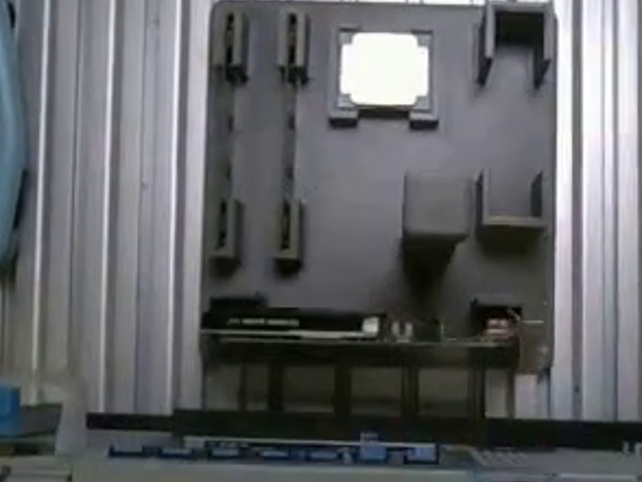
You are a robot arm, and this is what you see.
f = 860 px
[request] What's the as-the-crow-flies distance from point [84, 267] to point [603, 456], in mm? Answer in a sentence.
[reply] The distance separating point [84, 267] and point [603, 456] is roughly 315 millimetres.
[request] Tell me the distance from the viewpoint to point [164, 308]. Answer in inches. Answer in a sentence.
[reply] Point [164, 308] has a depth from the camera of 20.2 inches.
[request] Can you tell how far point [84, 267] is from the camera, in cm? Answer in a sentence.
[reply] From the lens, point [84, 267] is about 52.3 centimetres away.
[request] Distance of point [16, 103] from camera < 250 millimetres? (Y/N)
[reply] N.
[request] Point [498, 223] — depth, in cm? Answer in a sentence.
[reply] The z-distance from the camera to point [498, 223] is 46.6 centimetres.
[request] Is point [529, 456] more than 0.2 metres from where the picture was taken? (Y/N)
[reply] Y.
